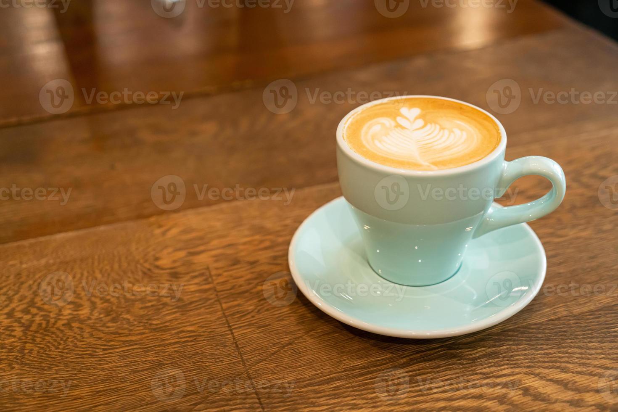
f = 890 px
Operator: The light blue ceramic cup at (435, 207): less than 300 mm from camera? Yes or no?
Robot: No
Operator: The saucer at (414, 307): less than 250 mm from camera? Yes or no?
Robot: No
Operator: The cup rim: less than 250 mm from camera? Yes or no?
Robot: No
Operator: Pixel (574, 152): less than 1000 mm from camera? Yes or no?
Robot: Yes
Operator: The espresso coffee: less than 200 mm from camera? Yes or no?
Robot: No
Operator: Pixel (607, 157): less than 800 mm from camera? Yes or no?
Robot: Yes
Operator: How far is pixel (442, 279) from me, looking through this camera?
Robot: 504 mm, roughly.
Operator: At what distance from the camera does pixel (410, 149) appear?
Robot: About 483 mm from the camera.
